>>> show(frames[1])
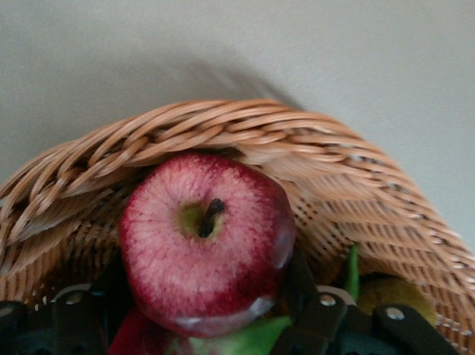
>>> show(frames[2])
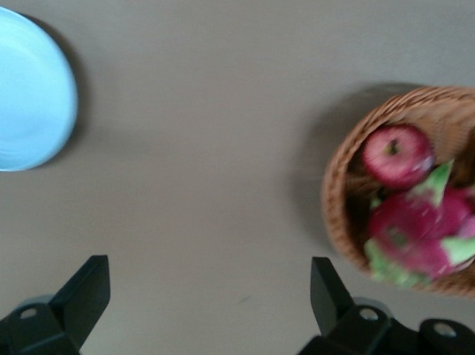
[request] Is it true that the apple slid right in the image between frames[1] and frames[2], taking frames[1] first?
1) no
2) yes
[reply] 2
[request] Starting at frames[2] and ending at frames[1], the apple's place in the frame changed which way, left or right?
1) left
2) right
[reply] 1
